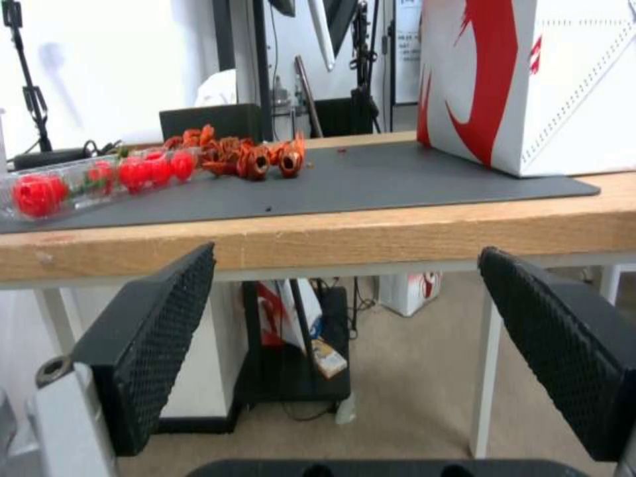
<question>What is the distance between the camera and the spot at pixel <414, 391>, in mm? Format: JSON</question>
<answer>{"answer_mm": 1225}</answer>
<question>What is the distance between the camera and the spot at pixel <209, 357>, in mm? Format: JSON</question>
<answer>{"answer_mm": 1086}</answer>
<question>What is the distance between the camera and the spot at pixel <595, 365>, in mm? Format: JSON</question>
<answer>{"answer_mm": 72}</answer>
<question>What is the distance between the camera and the spot at pixel <263, 352>, in mm? Format: JSON</question>
<answer>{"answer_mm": 1323}</answer>
<question>What is the distance between the camera and the spot at pixel <397, 48>, in mm? Format: JSON</question>
<answer>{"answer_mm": 2414}</answer>
